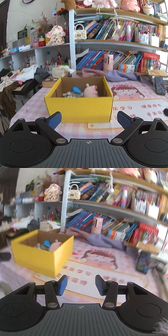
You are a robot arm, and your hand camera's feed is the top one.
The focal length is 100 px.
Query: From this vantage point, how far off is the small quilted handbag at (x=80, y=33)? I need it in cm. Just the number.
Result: 73.8
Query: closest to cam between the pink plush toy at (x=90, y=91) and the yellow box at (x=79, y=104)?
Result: yellow box
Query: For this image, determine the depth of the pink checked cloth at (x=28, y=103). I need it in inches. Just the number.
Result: 19.5
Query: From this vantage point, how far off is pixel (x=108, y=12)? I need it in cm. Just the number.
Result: 64.8
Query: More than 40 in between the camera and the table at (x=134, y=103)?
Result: No.
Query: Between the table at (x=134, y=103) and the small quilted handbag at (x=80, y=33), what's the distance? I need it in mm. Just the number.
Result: 671
